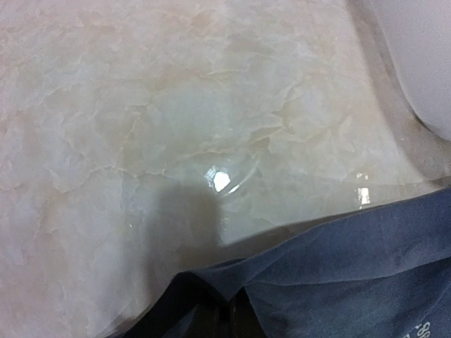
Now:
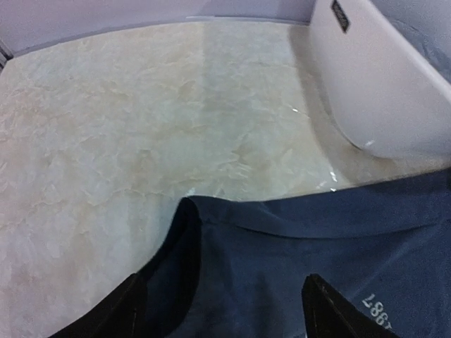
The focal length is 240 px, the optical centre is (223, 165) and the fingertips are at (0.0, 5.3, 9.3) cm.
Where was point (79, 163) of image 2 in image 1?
[43, 127]
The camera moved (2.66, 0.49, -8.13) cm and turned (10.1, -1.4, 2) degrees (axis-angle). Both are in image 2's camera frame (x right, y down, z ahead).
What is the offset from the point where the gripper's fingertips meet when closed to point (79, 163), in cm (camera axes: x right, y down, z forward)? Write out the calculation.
In image 1: (43, 127)
Lens distortion: too large to triangulate
Estimated depth ≈ 22.5 cm
Right of the camera ≈ -15.3 cm
Down from the camera ≈ -0.3 cm
Offset = (right, down, depth) − fingertips = (-15.3, -0.3, 22.5) − (0.0, 5.3, 9.3) = (-15.3, -5.6, 13.2) cm
Is that point where the fingertips would close? no
